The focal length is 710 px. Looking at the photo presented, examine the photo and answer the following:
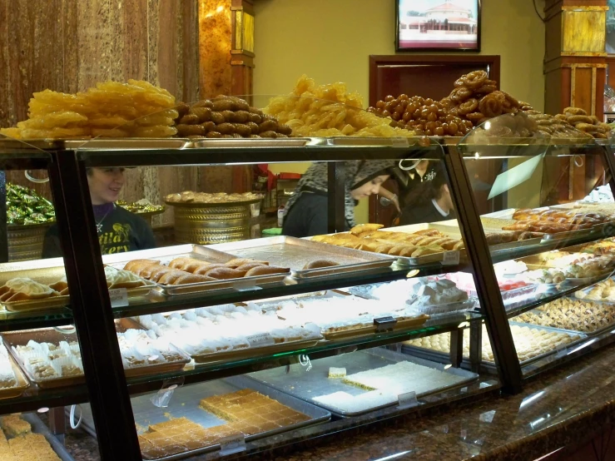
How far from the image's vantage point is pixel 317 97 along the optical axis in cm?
277

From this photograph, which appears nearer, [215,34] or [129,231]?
[129,231]

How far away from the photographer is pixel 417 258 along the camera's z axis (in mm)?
2373

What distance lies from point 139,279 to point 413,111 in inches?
69.0

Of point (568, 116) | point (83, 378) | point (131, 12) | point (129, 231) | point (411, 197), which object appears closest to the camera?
point (83, 378)

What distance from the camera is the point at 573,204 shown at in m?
3.31

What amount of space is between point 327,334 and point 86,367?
793mm

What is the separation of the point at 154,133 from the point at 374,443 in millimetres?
1059

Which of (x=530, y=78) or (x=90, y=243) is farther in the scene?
(x=530, y=78)

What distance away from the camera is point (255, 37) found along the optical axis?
7723 millimetres

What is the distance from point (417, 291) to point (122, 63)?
3828 millimetres

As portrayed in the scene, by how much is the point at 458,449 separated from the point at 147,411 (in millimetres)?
924

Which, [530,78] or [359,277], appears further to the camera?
[530,78]

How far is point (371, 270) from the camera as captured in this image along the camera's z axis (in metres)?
2.30

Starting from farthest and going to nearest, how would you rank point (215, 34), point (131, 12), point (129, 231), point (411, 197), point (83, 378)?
1. point (215, 34)
2. point (131, 12)
3. point (411, 197)
4. point (129, 231)
5. point (83, 378)

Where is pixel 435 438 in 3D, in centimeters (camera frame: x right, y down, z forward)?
(36, 58, 199)

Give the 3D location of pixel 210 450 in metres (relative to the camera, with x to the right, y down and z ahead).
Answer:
(-0.24, 0.55, 1.77)

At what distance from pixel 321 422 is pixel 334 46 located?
246 inches

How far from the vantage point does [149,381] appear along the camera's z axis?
5.82 feet

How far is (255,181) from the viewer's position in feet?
8.25

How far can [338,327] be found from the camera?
222cm

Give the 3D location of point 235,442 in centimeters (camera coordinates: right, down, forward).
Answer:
(-19, 54, 182)

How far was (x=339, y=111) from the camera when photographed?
2.60 meters
